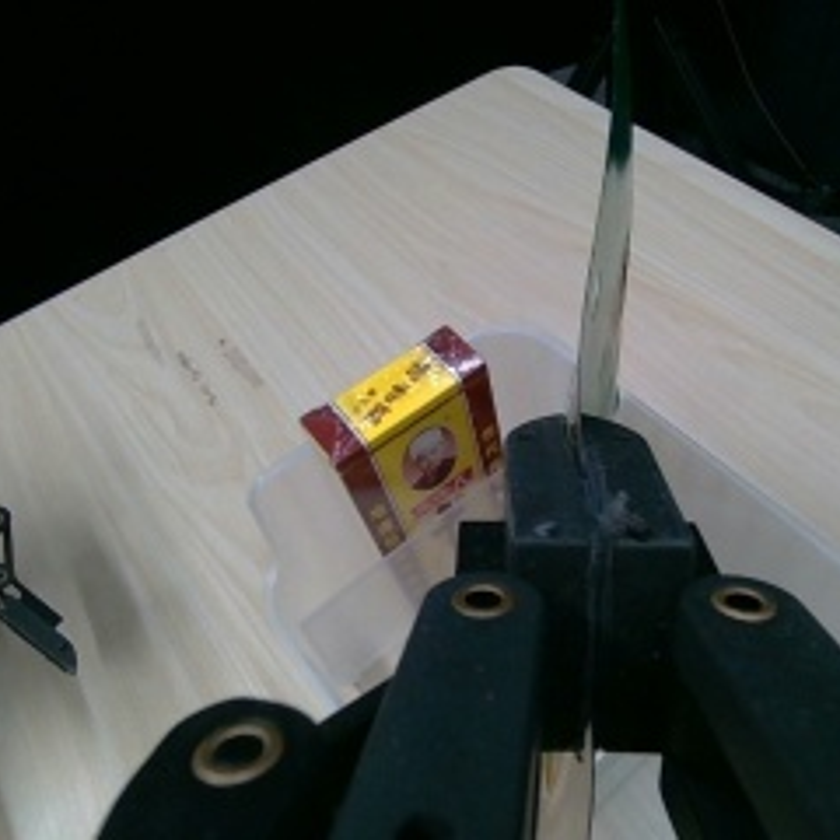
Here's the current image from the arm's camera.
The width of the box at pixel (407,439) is 2.3 inches.
